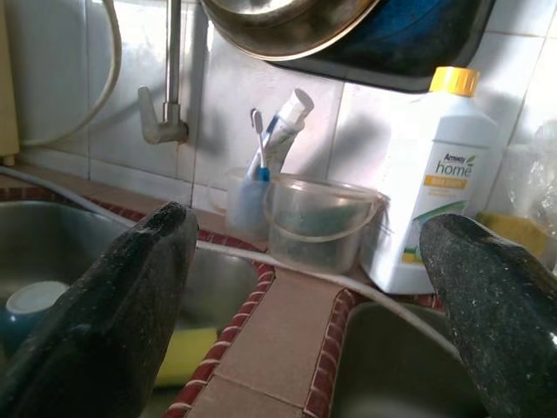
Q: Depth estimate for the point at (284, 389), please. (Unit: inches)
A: 9.1 in
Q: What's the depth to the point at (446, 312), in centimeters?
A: 9.0 cm
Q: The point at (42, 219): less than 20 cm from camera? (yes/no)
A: no
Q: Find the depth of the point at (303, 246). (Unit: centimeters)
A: 35.9 cm
